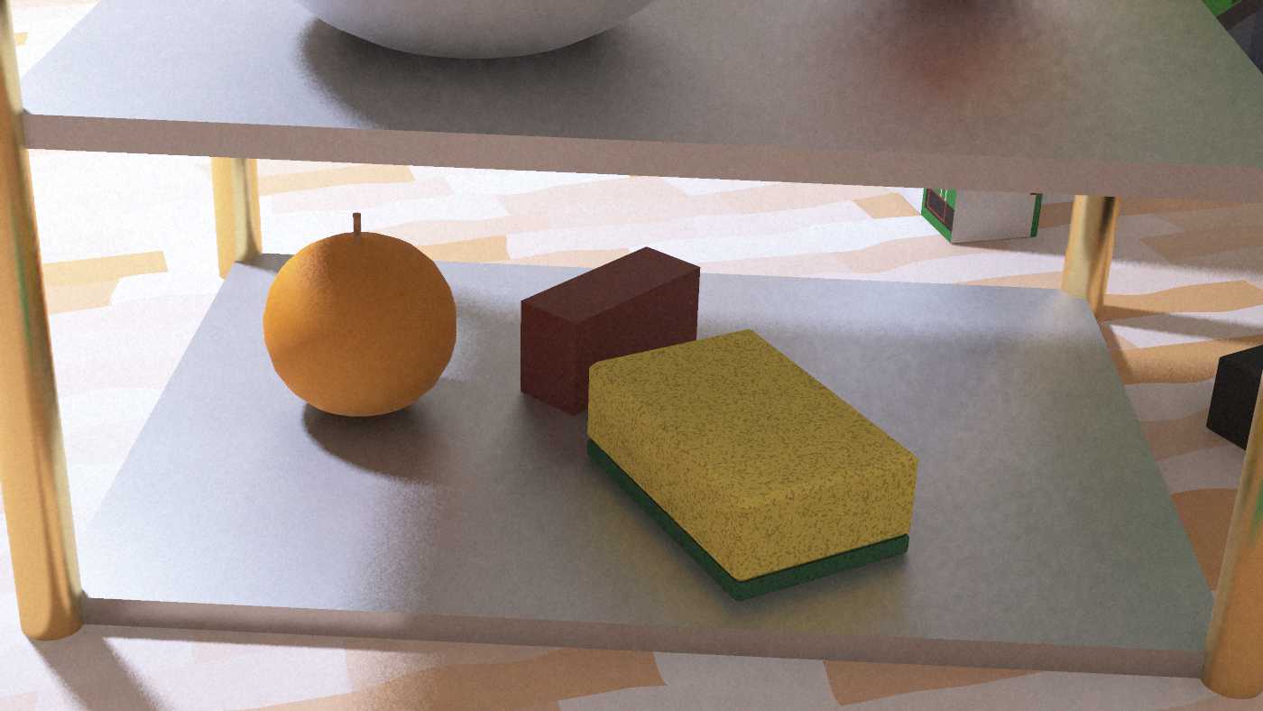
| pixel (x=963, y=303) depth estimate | 713 millimetres |
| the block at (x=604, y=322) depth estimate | 620 millimetres |
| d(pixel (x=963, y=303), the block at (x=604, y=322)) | 165 millimetres |
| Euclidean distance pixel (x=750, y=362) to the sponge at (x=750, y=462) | 63 millimetres |
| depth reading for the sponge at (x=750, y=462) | 533 millimetres |
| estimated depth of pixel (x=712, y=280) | 724 millimetres |
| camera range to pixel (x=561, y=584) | 535 millimetres |
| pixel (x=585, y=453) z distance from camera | 602 millimetres |
